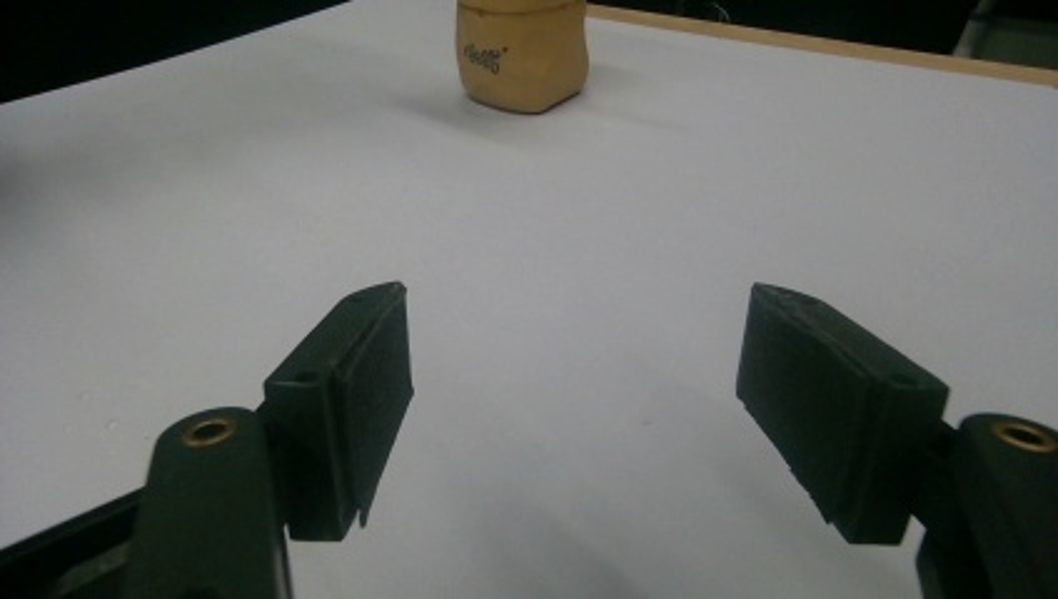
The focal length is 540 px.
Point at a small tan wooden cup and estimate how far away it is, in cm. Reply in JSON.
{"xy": [520, 36], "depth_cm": 30.0}
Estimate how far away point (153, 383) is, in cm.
19.2
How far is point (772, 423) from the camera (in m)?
0.095
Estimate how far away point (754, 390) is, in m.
0.100
